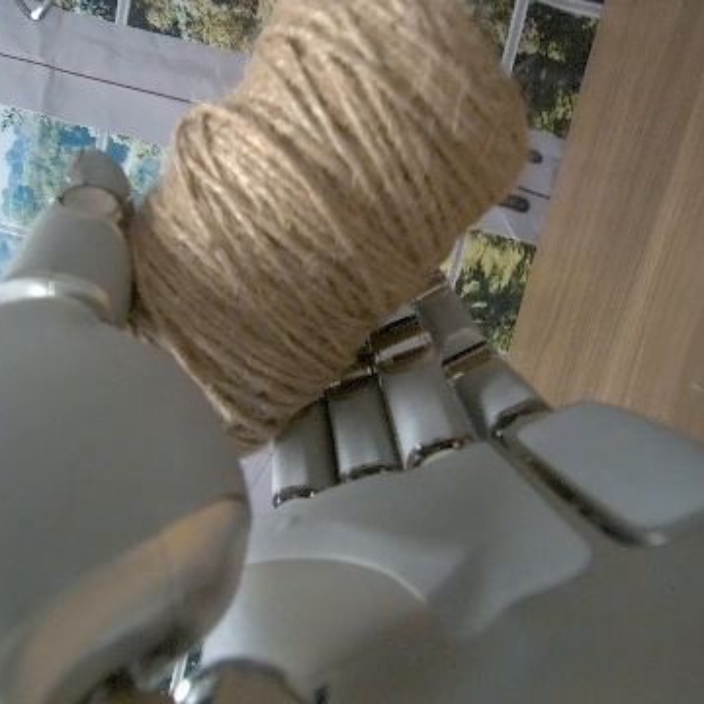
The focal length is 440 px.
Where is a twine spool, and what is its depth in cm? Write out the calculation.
Pixel: (352, 157)
Opposite edges: (215, 106), (421, 287)
Apparent size = √((421 − 215)² + (287 − 106)²) = 274 px
Physical size ≈ 5.6 cm
Depth = focal length × physical size ÷ apparent size = 440 × 5.6 ÷ 274 = 9.0 cm
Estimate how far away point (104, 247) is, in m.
0.09
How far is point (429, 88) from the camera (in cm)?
8.0
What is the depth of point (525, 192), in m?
0.46
